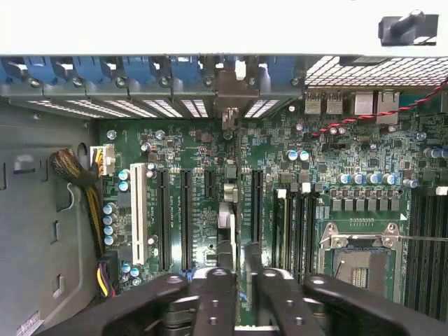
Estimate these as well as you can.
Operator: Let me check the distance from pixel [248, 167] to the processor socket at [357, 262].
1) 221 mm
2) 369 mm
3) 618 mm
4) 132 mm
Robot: 4) 132 mm
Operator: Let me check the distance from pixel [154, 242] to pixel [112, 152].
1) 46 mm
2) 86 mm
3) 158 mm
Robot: 2) 86 mm
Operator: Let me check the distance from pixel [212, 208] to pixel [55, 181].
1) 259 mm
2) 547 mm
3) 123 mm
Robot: 3) 123 mm
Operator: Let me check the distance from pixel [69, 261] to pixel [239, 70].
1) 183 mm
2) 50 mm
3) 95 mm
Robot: 1) 183 mm
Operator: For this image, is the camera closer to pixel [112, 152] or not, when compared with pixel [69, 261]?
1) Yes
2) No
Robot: 2) No
